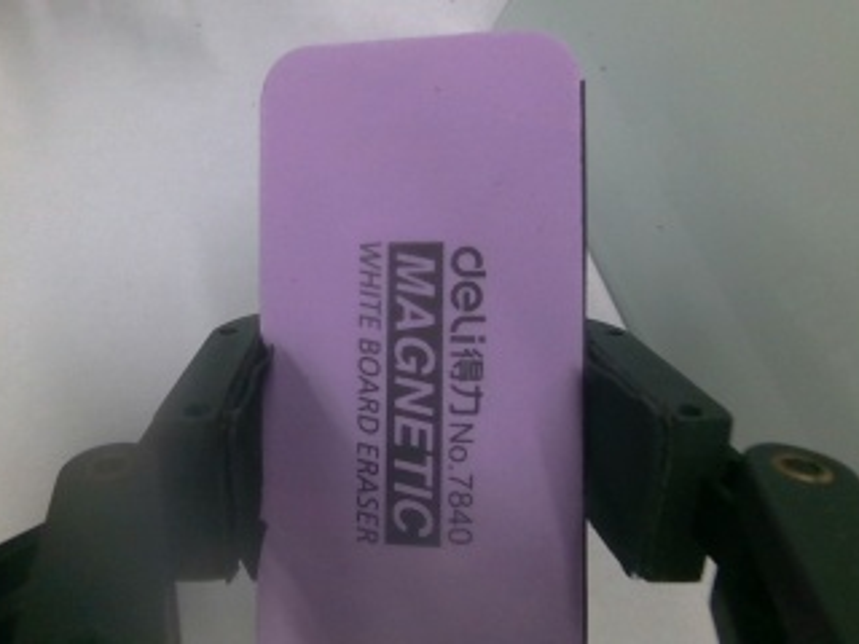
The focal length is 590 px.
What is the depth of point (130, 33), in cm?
22.4
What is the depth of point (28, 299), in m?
0.180
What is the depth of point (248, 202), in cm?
19.4
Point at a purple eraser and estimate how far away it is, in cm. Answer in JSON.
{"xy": [422, 234], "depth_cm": 8.0}
